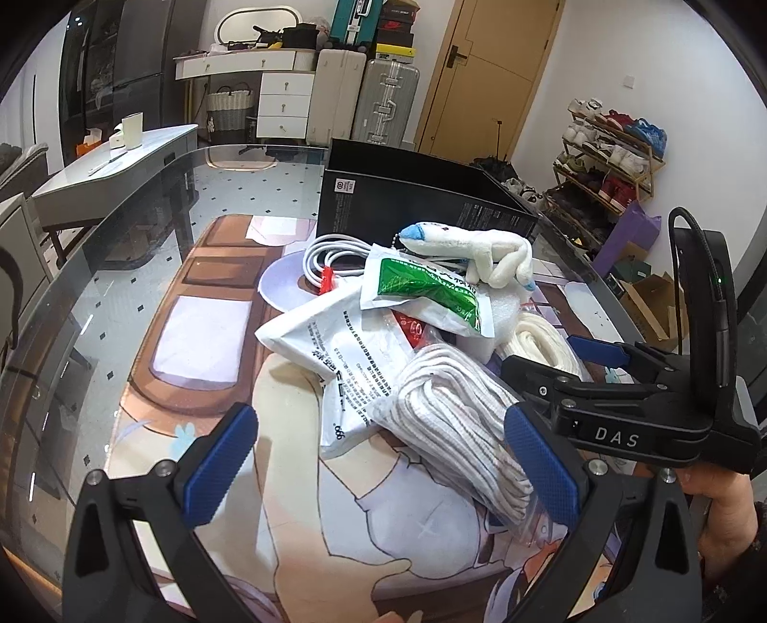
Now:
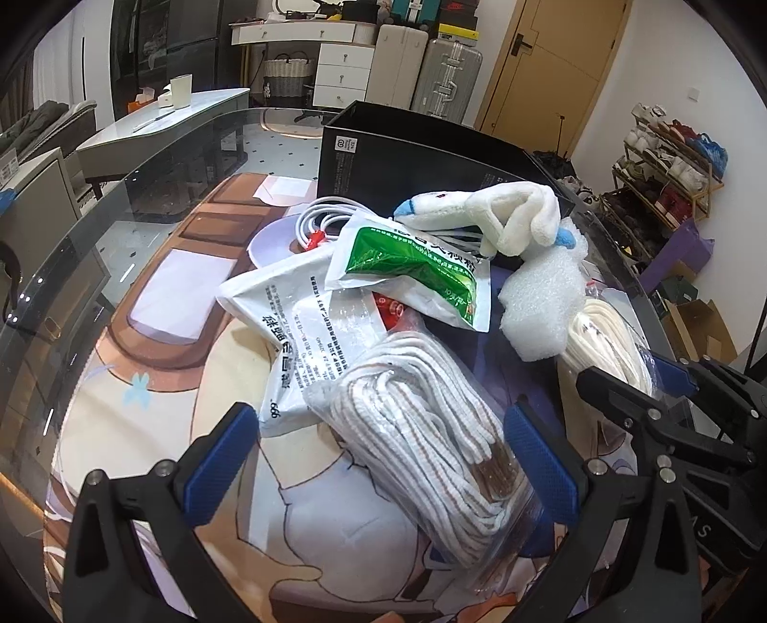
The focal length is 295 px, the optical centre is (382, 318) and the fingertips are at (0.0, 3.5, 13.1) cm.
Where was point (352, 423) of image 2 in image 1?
[411, 427]
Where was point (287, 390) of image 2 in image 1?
[345, 413]
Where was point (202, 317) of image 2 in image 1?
[234, 360]
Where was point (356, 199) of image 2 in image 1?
[354, 235]
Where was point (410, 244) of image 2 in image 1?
[424, 272]
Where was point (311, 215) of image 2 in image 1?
[315, 252]
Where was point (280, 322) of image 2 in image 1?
[323, 355]
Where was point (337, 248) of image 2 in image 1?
[365, 280]
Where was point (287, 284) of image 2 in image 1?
[326, 320]
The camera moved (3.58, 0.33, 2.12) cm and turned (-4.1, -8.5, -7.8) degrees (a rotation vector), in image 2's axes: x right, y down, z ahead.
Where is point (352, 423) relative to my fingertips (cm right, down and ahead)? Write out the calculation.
In image 1: (411, 427)
Lens distortion: small
Corrected for the turn = (411, 427) rotated by (4.1, 8.5, 7.8) degrees = (441, 412)
Shift in x = 441 − 352 = 89 px
Pixels from centre = 441 − 382 = 59 px
Depth = (focal length × move right − pixels from centre × move ahead) / shift = (295 × 3.58 − 59 × 2.12) / 89 = (1056.1 − 125.08) / 89 = 931.02 / 89 = 10.5 cm
Right of the camera ≈ -1.1 cm
Down from the camera ≈ 3.9 cm
Offset = (right, down, depth) − fingertips = (-1.1, 3.9, 10.5) − (0.0, 3.5, 13.1) = (-1.1, 0.4, -2.6) cm
Between the fingers? maybe
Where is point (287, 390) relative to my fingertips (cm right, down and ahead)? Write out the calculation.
In image 1: (345, 413)
Lens distortion: small
Corrected for the turn = (345, 413) rotated by (4.1, 8.5, 7.8) degrees = (378, 387)
Shift in x = 378 − 287 = 91 px
Pixels from centre = 378 − 382 = -4 px
Depth = (focal length × move right − pixels from centre × move ahead) / shift = (295 × 3.58 − (-4) × 2.12) / 91 = (1056.1 − (-8.48)) / 91 = 1064.58 / 91 = 11.7 cm
Right of the camera ≈ -4.0 cm
Down from the camera ≈ 3.0 cm
Offset = (right, down, depth) − fingertips = (-4.0, 3.0, 11.7) − (0.0, 3.5, 13.1) = (-4.0, -0.5, -1.4) cm
Between the fingers? maybe
